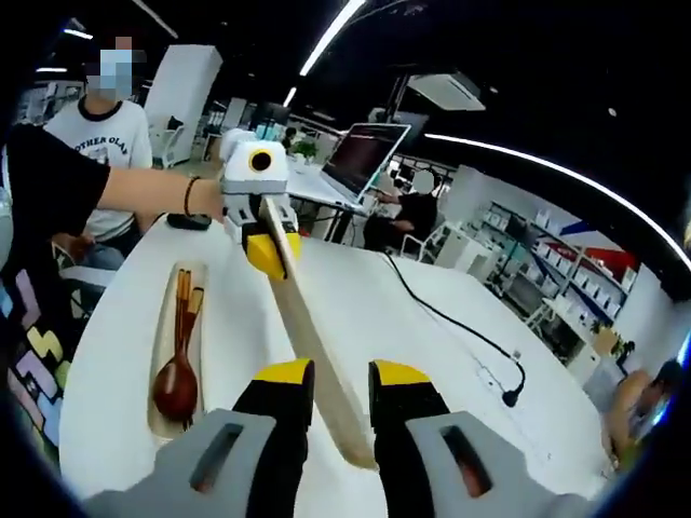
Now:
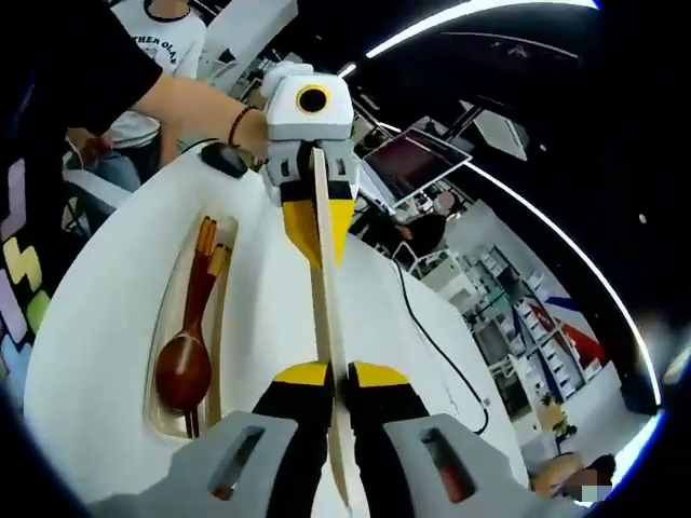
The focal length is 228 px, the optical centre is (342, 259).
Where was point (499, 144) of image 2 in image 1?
[453, 104]
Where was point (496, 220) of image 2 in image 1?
[484, 178]
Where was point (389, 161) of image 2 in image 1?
[343, 162]
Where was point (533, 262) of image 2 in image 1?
[534, 202]
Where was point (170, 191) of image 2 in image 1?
[147, 259]
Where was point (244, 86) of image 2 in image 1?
[202, 145]
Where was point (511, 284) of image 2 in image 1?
[521, 231]
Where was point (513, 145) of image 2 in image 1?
[466, 100]
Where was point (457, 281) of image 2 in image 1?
[469, 249]
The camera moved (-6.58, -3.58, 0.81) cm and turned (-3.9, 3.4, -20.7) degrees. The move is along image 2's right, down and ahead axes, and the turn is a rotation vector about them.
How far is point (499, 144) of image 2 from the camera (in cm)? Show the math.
Same point in image 1: (453, 104)
Lens distortion: too large to triangulate
Estimated depth ≈ 241.7 cm
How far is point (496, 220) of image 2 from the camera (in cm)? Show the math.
Same point in image 1: (484, 178)
Lens distortion: too large to triangulate
Estimated depth ≈ 455.5 cm
